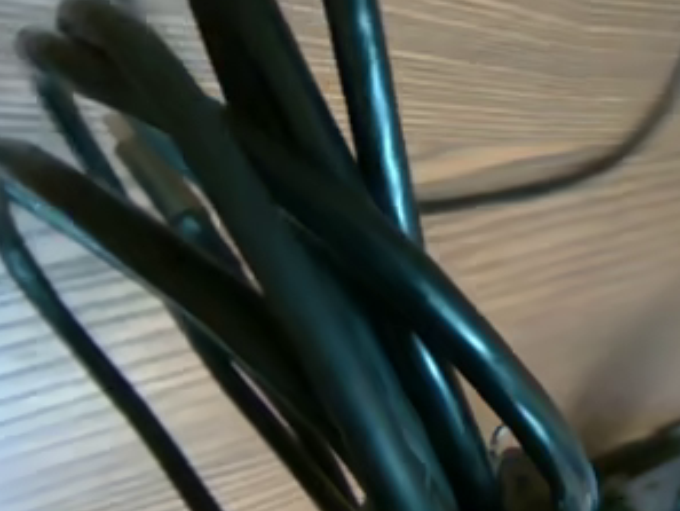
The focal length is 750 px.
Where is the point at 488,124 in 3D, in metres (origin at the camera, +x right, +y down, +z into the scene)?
(0.056, -0.049, 0.276)

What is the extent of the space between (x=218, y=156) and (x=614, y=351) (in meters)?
0.379

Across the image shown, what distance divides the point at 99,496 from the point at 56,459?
23 millimetres

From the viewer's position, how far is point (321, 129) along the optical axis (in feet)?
0.241

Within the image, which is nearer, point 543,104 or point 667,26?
point 543,104

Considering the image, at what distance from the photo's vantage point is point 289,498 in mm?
308

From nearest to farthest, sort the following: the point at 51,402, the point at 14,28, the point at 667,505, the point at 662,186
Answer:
the point at 14,28 < the point at 51,402 < the point at 662,186 < the point at 667,505

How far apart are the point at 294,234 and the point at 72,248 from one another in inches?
6.36

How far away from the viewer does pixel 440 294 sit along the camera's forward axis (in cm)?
7.0

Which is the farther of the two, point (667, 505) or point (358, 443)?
point (667, 505)

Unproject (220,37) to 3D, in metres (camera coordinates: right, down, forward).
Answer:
(-0.011, -0.021, 0.075)

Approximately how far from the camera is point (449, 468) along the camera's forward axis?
0.076 m

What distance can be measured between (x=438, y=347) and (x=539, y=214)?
0.846 feet

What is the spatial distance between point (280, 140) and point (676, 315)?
415 mm

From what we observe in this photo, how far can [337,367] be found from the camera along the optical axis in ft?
0.213

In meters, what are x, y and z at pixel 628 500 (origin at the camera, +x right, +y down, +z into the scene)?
(0.171, 0.147, 0.427)

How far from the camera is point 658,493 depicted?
473 mm

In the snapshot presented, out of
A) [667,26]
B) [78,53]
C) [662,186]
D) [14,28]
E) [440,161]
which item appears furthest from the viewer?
[662,186]

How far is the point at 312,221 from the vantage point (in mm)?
71

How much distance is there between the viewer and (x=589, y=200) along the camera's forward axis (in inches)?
13.02

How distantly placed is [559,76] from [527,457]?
0.232 m

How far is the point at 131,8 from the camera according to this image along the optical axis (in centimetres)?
19.5

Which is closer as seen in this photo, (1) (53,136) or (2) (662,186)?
(1) (53,136)
